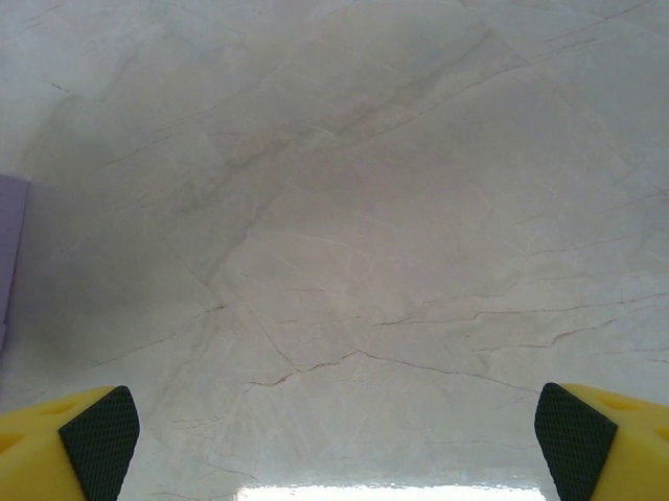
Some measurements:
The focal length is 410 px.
(1) Is the point at (492, 443) nearer to the camera than the point at (627, 436), or the other way round?
Solution: The point at (627, 436).
(2) What's the z-distance of the point at (152, 214) from the camera, in cm?
Solution: 25.3 centimeters.
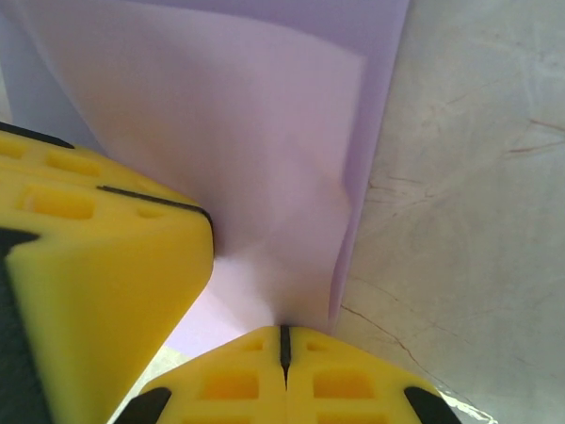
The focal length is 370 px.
(3) What's the z-distance of the point at (231, 237) from the camera, in cm?
Solution: 8.8 centimeters.
